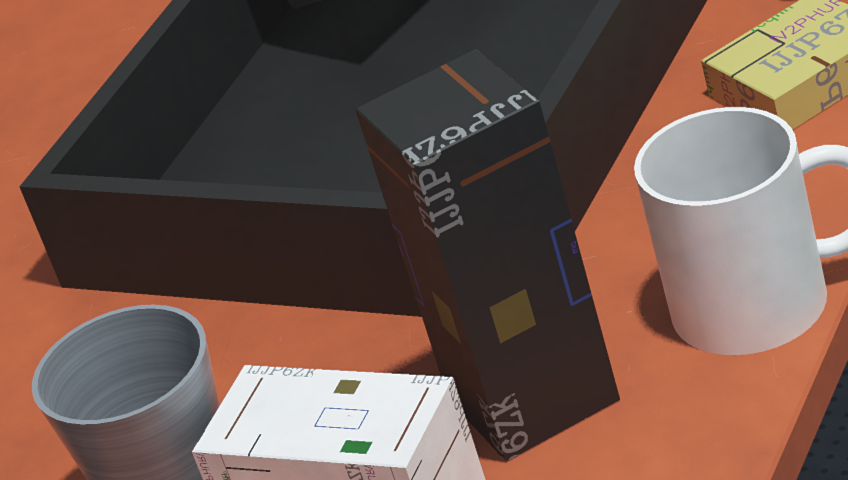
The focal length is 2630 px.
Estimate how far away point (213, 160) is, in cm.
161.2
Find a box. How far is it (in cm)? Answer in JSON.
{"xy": [491, 250], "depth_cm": 125.9}
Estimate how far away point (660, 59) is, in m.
1.56
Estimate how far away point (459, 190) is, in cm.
123.5
